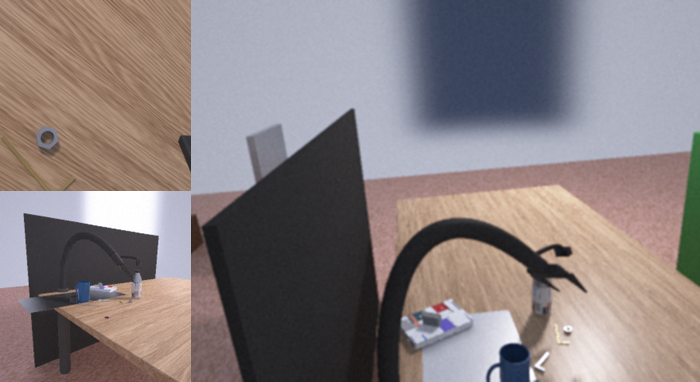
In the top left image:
Find: distance between gripper tips and the hex key. (in millimetres) Leave out the unit.
=> 126
I need to line up with the nut. How far sideways? (in millimetres) Leave out the unit. Use signs: + is right.
=> -36
how far forward must the claw go to be level with the nut
(in millimetres) Leave out the unit.
=> 66
